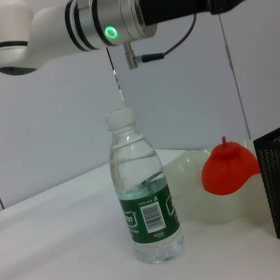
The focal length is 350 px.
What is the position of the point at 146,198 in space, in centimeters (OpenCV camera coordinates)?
(0.7, 6.3, 38.0)

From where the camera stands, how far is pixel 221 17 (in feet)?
2.130

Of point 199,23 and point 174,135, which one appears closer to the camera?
point 199,23

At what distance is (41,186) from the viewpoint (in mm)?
887

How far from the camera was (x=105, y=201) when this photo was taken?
2.177 ft

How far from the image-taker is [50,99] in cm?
89.8

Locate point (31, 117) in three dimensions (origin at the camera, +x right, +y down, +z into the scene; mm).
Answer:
(-271, -55, 874)

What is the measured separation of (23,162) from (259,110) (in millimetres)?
558

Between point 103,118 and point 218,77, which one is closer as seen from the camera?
point 218,77

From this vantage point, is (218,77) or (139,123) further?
(139,123)

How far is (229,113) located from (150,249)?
40.3 cm

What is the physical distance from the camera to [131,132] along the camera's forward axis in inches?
15.16

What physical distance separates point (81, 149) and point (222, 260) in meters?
0.631

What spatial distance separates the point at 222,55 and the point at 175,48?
124mm

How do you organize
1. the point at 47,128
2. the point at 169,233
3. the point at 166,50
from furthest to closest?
the point at 47,128
the point at 166,50
the point at 169,233

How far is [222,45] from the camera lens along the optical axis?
670 mm

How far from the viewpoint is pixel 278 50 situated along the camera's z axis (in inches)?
23.07

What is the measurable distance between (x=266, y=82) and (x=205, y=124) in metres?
0.183

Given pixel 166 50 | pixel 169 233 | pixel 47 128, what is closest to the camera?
pixel 169 233

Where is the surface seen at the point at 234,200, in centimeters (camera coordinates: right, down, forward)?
(11.1, 7.1, 42.0)

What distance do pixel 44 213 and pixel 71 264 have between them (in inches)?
10.43

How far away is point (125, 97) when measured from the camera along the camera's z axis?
997 millimetres

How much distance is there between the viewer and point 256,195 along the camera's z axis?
1.384 feet
